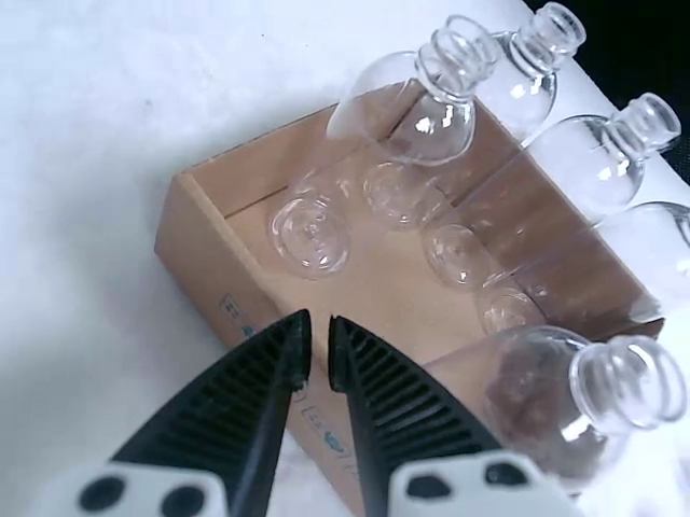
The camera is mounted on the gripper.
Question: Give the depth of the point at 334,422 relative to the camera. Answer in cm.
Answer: 15.1 cm

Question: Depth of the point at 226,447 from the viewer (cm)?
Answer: 8.4 cm

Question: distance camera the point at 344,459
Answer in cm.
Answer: 16.0 cm

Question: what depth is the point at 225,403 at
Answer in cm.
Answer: 9.5 cm

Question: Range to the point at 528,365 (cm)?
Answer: 12.4 cm

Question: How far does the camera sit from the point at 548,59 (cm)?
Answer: 16.7 cm

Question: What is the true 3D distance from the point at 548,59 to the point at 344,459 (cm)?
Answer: 15.1 cm

